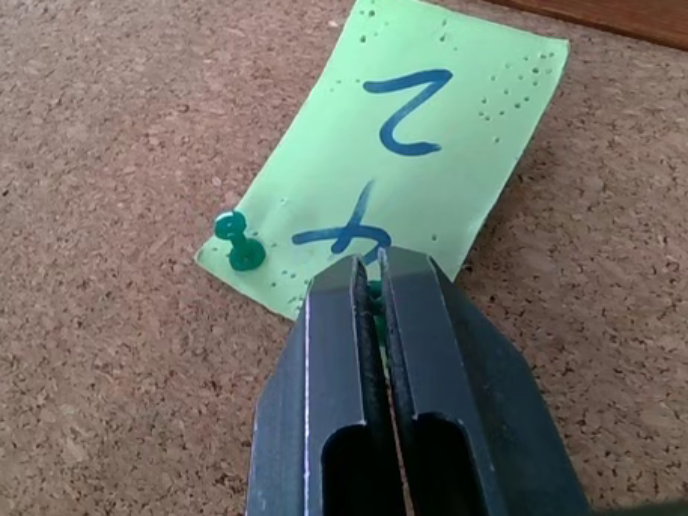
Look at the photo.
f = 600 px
Input: quick q: the spot at pixel column 200, row 258 under 80 millimetres from the cam? (yes/no)
Output: No
Input: Of the spot at pixel column 524, row 402 and the spot at pixel column 35, row 411, which lies nearer to the camera? Tell me briefly.
Output: Pretty sure it's the spot at pixel column 524, row 402.
Input: Estimate the camera's range to the square pale-green green note at column 407, row 163. Measure in mm. Tell me briefly.
Output: Around 127 millimetres.
Input: Please estimate how far the spot at pixel column 372, row 363 lies from the square pale-green green note at column 407, row 163. Measure in mm. Tell me briefly.
Output: Estimated: 63 millimetres.
Input: What distance separates the spot at pixel column 419, row 236 from the camera? Measure in mm. Tell me briefly.
Output: The spot at pixel column 419, row 236 sits about 119 millimetres away.
Input: how far away is the spot at pixel column 485, row 23 from the camera in this shot
Measure in mm. Tell me briefly.
Output: Depth: 139 millimetres.
Input: which is nearer, the spot at pixel column 372, row 363 or the spot at pixel column 565, row 258
Tell me briefly.
Output: That would be the spot at pixel column 372, row 363.
Input: What's the spatial distance between the spot at pixel column 565, row 258 and the spot at pixel column 200, row 258? Measure in mm. Tell me briefly.
Output: Around 79 millimetres, point to point.
